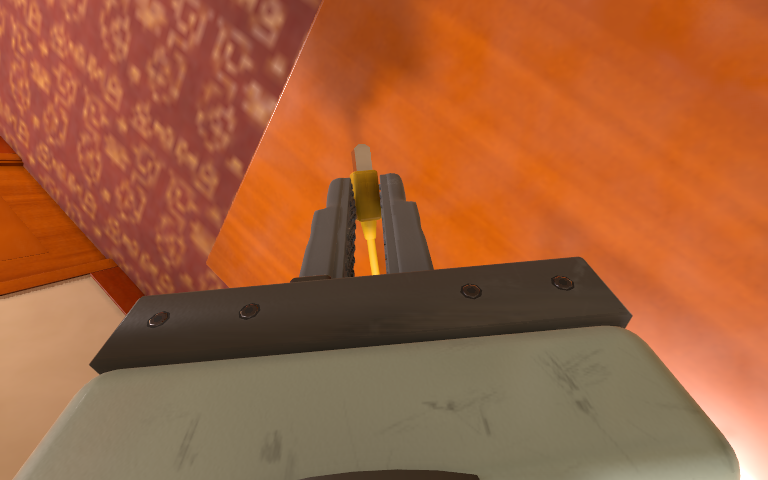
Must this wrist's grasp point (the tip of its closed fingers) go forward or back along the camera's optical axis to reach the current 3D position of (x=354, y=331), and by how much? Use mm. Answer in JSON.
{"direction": "back", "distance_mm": 96}

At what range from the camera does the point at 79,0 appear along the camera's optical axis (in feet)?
4.94

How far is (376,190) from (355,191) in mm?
11

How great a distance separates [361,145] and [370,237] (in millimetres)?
47

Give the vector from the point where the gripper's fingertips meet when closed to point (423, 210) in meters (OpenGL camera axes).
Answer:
(0.037, -0.003, -0.066)

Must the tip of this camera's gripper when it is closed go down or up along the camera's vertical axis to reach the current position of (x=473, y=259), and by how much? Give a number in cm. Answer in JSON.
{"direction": "down", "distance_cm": 3.7}

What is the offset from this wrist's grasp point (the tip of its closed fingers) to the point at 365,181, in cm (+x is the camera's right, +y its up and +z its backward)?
(-0.1, 0.6, 0.1)

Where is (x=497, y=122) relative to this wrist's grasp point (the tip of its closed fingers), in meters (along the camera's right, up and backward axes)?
(0.079, 0.049, -0.035)

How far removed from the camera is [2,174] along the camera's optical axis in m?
1.91

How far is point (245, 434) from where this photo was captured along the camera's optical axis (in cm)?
5.0

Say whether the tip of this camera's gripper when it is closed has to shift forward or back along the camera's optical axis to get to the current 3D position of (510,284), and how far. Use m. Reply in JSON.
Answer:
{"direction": "back", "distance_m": 0.089}

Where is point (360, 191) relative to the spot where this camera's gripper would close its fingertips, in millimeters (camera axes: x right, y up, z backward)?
(-3, 1, 1)

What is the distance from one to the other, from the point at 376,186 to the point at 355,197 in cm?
1.2

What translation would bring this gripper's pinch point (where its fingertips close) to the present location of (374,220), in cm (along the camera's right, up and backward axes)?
(0.4, -1.3, -0.7)

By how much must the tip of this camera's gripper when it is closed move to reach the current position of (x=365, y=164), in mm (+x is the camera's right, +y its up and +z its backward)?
(-1, 15, 0)

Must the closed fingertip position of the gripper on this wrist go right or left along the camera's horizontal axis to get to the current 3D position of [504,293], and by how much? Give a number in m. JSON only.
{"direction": "right", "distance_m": 0.035}

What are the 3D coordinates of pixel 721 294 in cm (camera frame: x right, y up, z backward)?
(18.2, -2.9, -17.2)

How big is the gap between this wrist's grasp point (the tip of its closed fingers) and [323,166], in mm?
104

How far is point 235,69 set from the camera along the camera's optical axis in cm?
123.6

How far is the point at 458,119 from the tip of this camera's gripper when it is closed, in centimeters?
9.0
